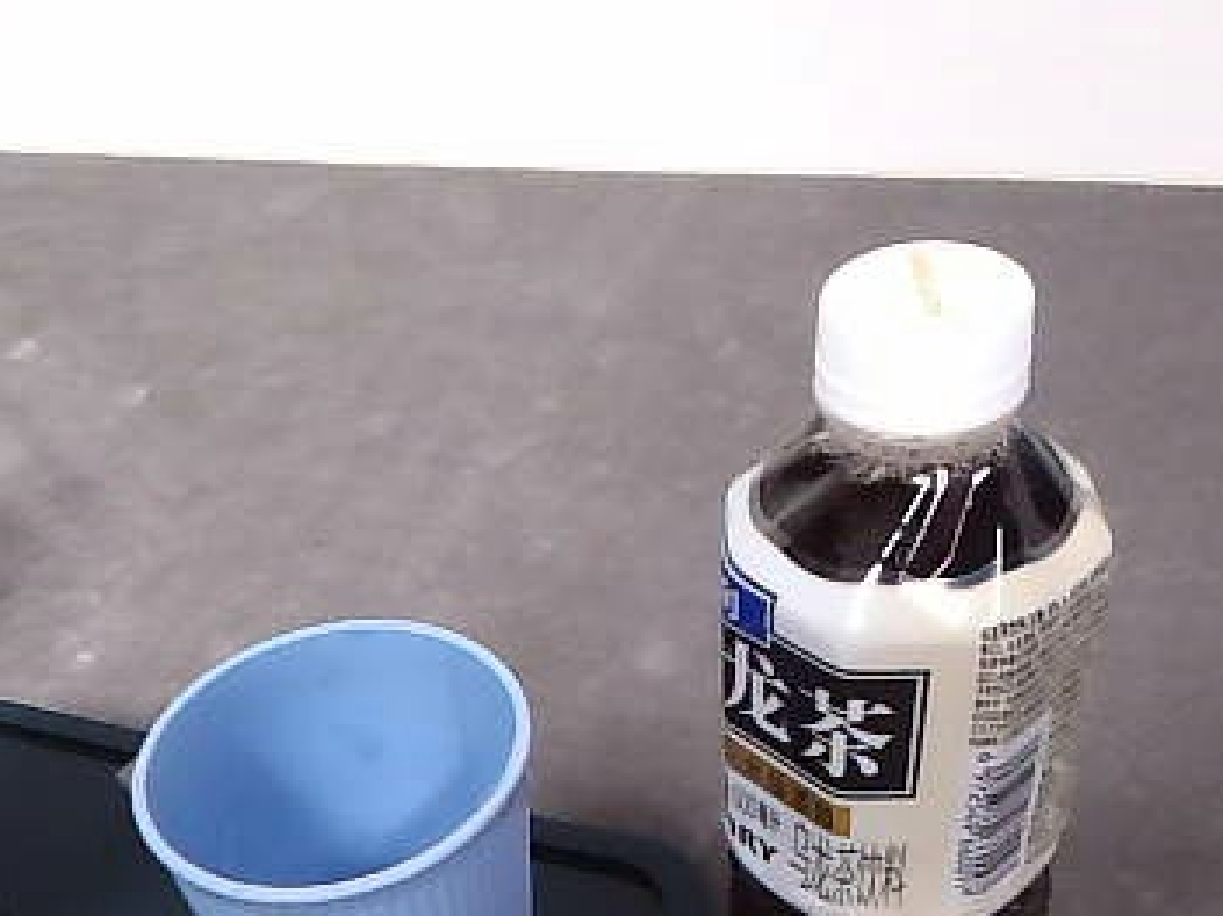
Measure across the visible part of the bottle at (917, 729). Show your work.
Physical size ~ 5.6 cm
Edge pixels: (727, 724), (1079, 734)
Size in the image = sqrt((1079 - 727)**2 + (734 - 724)**2) = 352 px
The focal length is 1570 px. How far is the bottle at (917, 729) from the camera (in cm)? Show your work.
Depth = focal length * physical size / size in the image = 1570 * 5.6 / 352 = 25.0 cm
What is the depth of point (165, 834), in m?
0.32
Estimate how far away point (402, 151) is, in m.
0.79
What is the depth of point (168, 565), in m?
0.56
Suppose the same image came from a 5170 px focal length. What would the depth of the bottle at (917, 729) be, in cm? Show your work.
Depth = focal length * physical size / size in the image = 5170 * 5.6 / 352 = 82.2 cm
